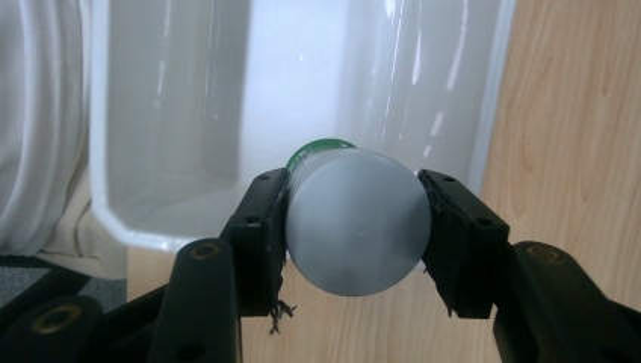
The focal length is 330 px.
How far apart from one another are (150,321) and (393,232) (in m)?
0.06

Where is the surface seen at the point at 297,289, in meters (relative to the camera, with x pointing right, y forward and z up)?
(-0.020, 0.294, -0.096)

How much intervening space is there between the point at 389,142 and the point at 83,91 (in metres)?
0.26

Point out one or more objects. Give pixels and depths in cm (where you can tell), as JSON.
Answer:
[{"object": "small round container", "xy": [354, 227], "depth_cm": 8.7}, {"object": "white bin", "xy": [174, 220]}]

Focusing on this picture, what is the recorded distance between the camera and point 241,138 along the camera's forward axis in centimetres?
27.0

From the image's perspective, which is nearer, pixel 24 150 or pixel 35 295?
pixel 24 150

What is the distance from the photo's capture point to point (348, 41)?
26.4cm

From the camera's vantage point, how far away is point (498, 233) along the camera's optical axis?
7.3 cm

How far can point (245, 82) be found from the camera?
0.26 m

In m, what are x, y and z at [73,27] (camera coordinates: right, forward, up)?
(-0.193, 0.256, 0.121)

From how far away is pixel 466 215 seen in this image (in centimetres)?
7.7

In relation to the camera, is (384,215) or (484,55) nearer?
(384,215)

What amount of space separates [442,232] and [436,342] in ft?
0.93

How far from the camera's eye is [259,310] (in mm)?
79

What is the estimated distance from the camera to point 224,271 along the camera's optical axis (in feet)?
0.21

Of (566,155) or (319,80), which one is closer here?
(319,80)

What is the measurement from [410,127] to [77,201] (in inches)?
12.25

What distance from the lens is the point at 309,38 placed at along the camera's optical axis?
0.26 metres
